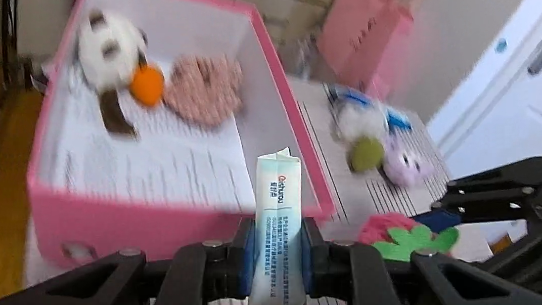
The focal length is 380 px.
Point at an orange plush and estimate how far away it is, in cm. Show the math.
Position in the image: (147, 84)
Opposite edges: (142, 104), (152, 67)
Span in the image = sqrt((152 - 142)^2 + (104 - 67)^2) = 38 px
True span: about 4.2 cm
Depth = focal length * true span / span in the image = 380 * 4.2 / 38 = 42.0 cm
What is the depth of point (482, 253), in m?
0.485
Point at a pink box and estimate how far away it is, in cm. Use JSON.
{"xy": [85, 219], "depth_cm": 19.8}
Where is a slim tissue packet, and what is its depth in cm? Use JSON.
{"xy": [279, 292], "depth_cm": 12.7}
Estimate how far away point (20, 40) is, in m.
1.015
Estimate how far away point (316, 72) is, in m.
1.304
